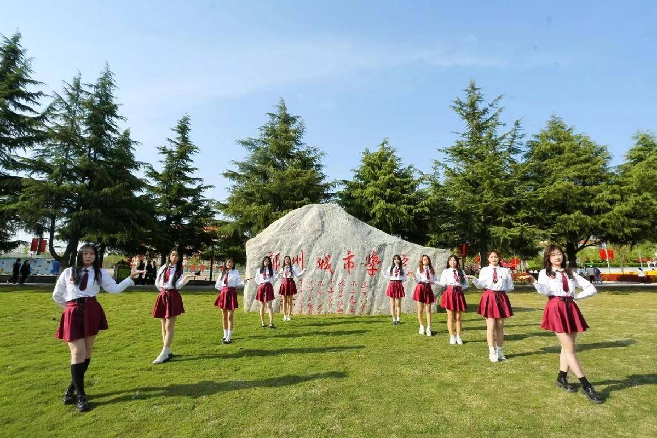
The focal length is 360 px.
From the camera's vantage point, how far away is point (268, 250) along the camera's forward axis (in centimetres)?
1133

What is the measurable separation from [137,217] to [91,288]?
1901 cm

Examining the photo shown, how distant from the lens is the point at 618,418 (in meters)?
3.68

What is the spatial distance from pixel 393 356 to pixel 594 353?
3492 millimetres

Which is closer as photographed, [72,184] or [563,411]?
[563,411]

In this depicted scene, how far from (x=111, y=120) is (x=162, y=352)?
21180mm

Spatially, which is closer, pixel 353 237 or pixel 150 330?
pixel 150 330

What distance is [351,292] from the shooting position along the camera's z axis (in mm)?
11110

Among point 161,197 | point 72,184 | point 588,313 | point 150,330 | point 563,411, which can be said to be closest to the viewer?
point 563,411

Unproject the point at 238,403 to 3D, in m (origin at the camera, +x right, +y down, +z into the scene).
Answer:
(-1.00, 2.04, 3.99)

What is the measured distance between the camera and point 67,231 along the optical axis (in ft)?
65.8

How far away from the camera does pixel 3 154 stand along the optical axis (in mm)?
19123

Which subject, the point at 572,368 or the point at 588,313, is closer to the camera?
the point at 572,368

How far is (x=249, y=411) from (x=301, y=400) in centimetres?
61

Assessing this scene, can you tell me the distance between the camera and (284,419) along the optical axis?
3647 mm

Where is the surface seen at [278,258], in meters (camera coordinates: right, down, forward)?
(-1.57, 1.24, 11.29)

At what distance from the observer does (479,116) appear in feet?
74.7

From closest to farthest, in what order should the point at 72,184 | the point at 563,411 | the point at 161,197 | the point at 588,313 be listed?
the point at 563,411 → the point at 588,313 → the point at 72,184 → the point at 161,197

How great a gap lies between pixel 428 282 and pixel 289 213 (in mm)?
6039

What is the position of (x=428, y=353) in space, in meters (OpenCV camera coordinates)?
(1.69, 2.28, 6.11)

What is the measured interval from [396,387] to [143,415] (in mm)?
2852

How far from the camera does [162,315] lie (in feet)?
18.0

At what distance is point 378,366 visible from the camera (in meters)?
5.39
